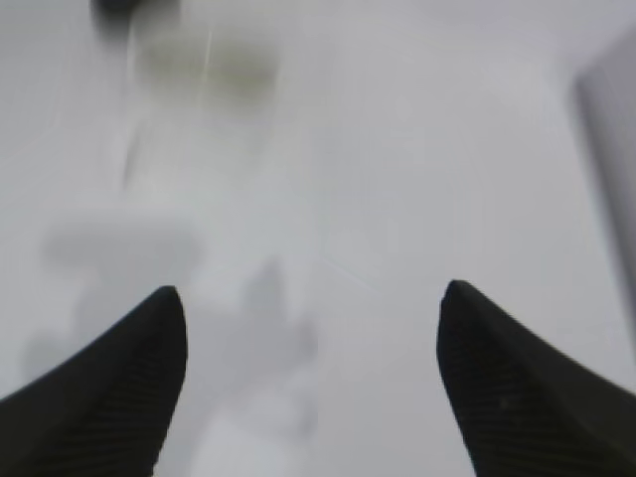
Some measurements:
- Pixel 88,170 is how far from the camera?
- 0.30 metres.
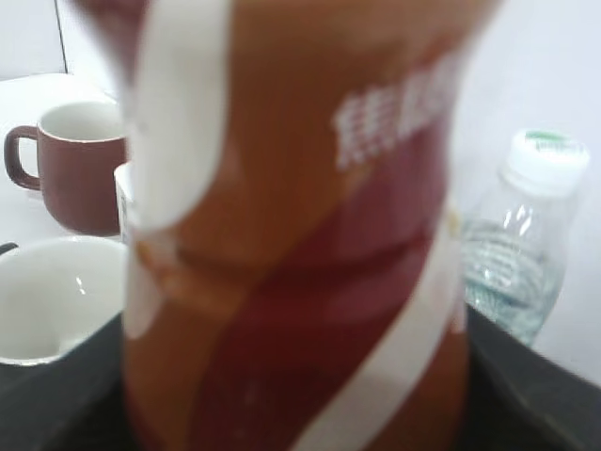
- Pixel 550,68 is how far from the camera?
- 0.24 metres.
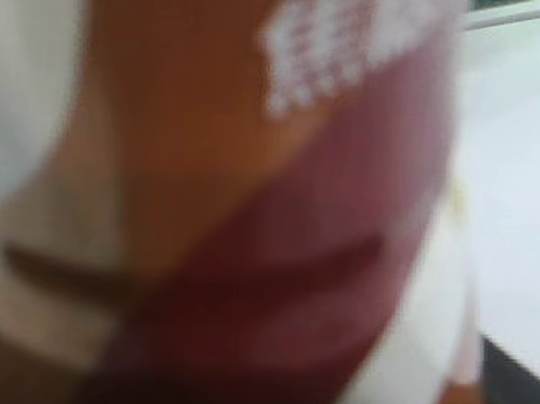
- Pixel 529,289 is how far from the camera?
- 0.32 metres.
